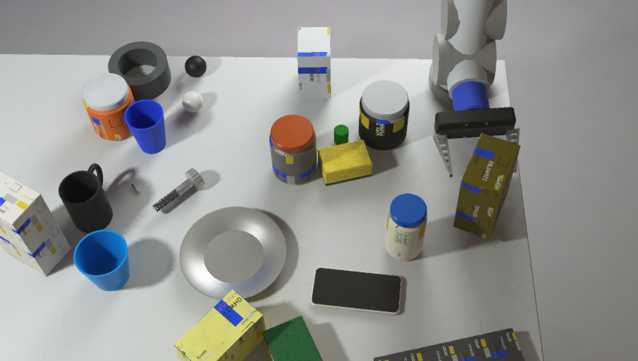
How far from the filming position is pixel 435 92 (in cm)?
152.8

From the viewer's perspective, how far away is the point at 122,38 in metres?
2.502

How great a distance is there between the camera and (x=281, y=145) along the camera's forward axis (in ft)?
4.405

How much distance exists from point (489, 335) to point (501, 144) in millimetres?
297

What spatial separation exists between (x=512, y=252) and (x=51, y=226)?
0.760 m

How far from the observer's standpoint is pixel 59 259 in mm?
1350

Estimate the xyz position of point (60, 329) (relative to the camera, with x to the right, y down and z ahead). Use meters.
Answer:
(-0.414, 0.239, 1.283)

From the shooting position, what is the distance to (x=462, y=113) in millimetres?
1350

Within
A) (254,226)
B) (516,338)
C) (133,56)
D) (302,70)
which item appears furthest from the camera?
(133,56)

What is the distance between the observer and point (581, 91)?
2.349 m

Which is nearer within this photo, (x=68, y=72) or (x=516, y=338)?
(x=516, y=338)

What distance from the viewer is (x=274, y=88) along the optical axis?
1.558 meters

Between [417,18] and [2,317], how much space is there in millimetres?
1652

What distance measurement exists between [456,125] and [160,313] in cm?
57.9

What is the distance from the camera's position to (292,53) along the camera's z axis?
245.3 centimetres

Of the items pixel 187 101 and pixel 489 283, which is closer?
pixel 489 283

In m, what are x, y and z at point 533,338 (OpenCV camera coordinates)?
(0.338, 0.248, 1.261)
